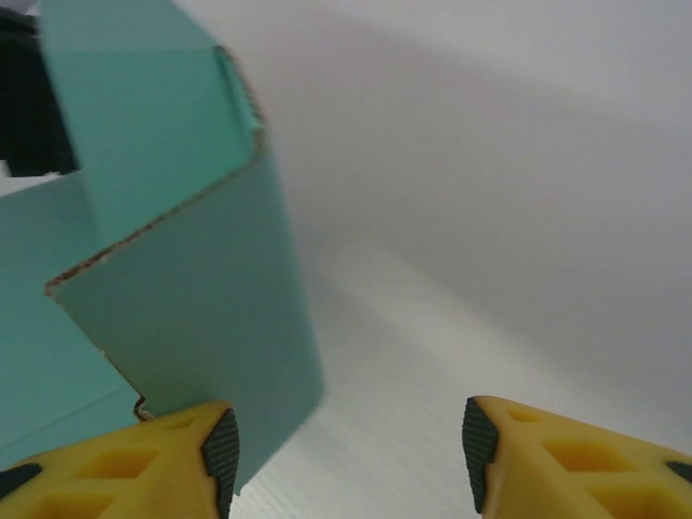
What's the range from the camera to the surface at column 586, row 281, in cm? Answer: Roughly 21 centimetres.
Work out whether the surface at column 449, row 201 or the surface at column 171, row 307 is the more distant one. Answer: The surface at column 449, row 201.
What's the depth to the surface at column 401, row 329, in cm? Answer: Roughly 24 centimetres.
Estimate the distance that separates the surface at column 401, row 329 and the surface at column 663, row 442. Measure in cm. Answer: Roughly 13 centimetres.
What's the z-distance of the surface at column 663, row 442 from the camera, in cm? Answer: Roughly 18 centimetres.
